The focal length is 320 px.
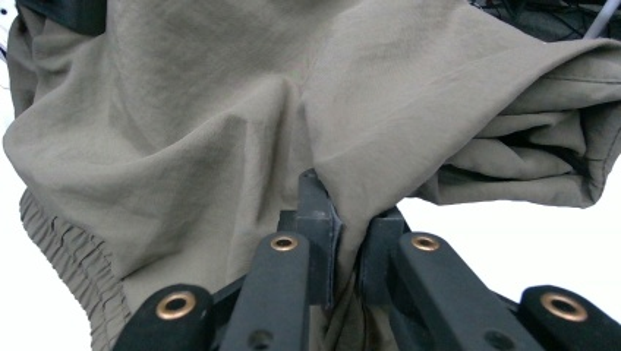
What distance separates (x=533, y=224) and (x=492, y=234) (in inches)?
1.25

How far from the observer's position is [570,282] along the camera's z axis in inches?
7.90

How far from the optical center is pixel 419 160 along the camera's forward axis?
75mm

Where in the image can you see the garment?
[221, 110]

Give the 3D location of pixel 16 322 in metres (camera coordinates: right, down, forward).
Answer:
(-0.198, 0.100, 0.215)

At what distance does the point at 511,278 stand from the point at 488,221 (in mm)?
42

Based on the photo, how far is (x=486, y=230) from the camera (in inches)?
8.90

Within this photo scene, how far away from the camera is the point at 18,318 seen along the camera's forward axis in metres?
0.216

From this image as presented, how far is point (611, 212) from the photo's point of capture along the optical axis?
0.227m

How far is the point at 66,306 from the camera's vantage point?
0.218 meters

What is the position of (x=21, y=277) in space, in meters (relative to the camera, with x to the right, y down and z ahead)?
(-0.214, 0.076, 0.235)

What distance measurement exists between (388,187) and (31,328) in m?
0.265

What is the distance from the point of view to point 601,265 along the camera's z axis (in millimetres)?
206

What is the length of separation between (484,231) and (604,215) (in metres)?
0.087

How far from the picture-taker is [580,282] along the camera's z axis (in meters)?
0.200
